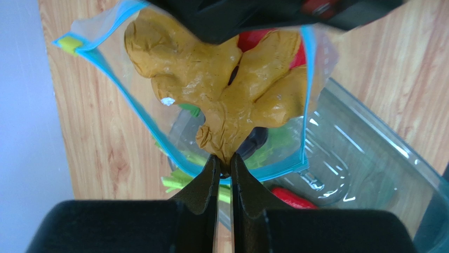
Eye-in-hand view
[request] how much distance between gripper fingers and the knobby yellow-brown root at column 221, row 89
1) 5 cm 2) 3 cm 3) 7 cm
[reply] 1
